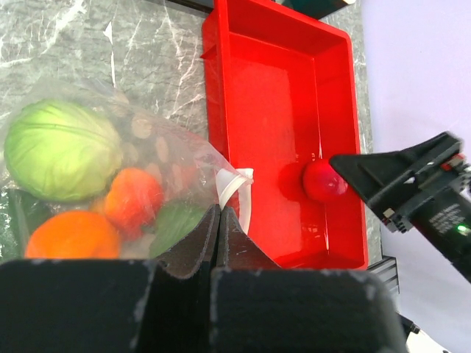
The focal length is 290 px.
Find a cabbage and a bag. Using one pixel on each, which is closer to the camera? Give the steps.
Cabbage: at (62, 152), depth ≈ 24.6 cm
Bag: at (105, 180), depth ≈ 27.0 cm
Compare the depths: 24.6 < 27.0
Closer: cabbage
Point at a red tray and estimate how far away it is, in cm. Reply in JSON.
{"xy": [278, 66], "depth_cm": 51.6}
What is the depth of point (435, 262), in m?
0.661
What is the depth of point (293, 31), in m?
0.478
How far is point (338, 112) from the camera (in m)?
0.539
